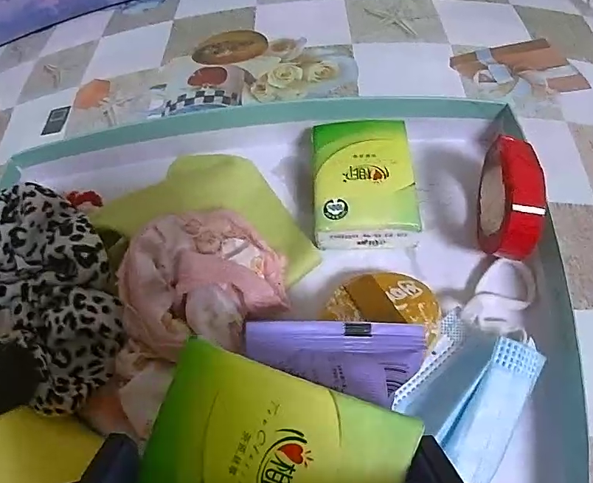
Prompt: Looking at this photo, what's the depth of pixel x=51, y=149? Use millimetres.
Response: Roughly 244 millimetres.

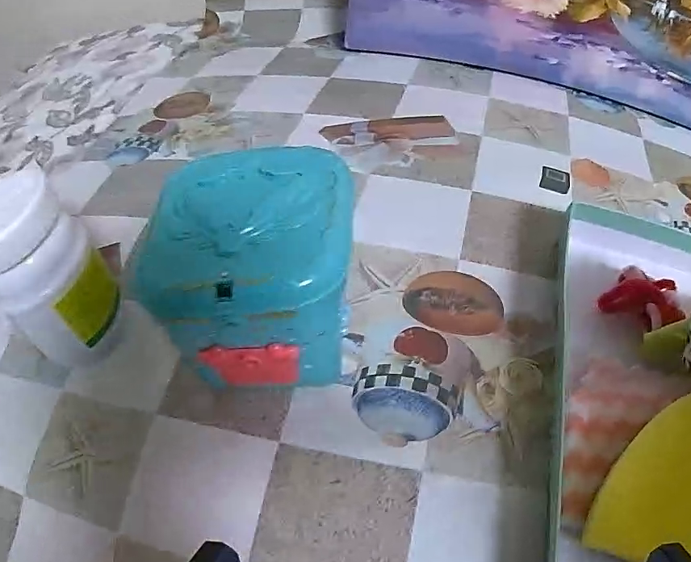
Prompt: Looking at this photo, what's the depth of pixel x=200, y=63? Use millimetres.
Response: Roughly 457 millimetres.

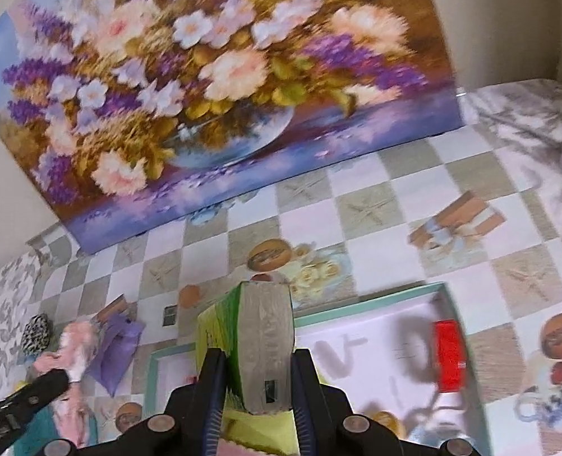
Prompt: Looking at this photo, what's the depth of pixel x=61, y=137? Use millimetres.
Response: Roughly 392 millimetres.

